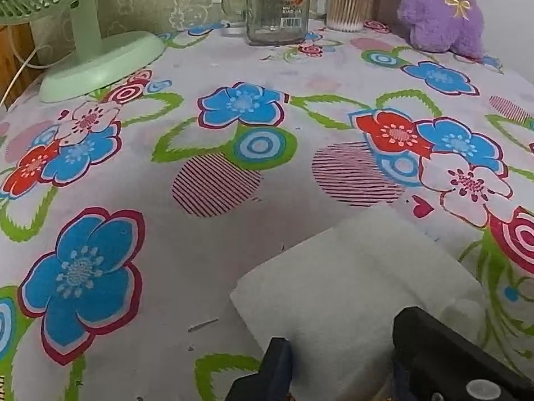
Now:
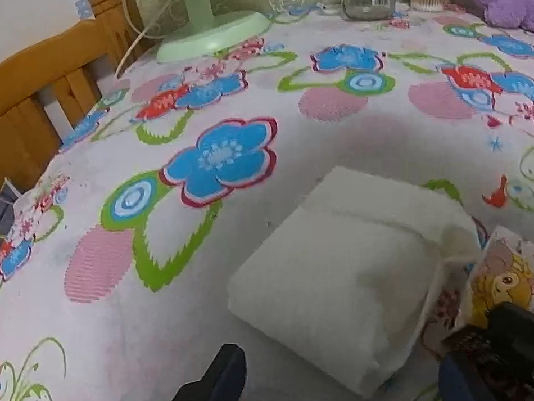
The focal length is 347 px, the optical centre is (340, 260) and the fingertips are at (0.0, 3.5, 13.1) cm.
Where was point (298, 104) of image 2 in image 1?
[173, 185]
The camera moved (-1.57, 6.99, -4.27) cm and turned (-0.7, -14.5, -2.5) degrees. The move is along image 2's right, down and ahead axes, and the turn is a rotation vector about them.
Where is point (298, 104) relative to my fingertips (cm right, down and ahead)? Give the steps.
In image 1: (173, 185)
Lens distortion: too large to triangulate
Estimated depth ~ 24.8 cm
Right of the camera ~ -3.2 cm
Down from the camera ~ -12.1 cm
Offset = (right, down, depth) - fingertips = (-3.2, -12.1, 24.8) - (0.0, 3.5, 13.1) = (-3.2, -15.6, 11.7) cm
Would the fingertips close on that exact spot? no
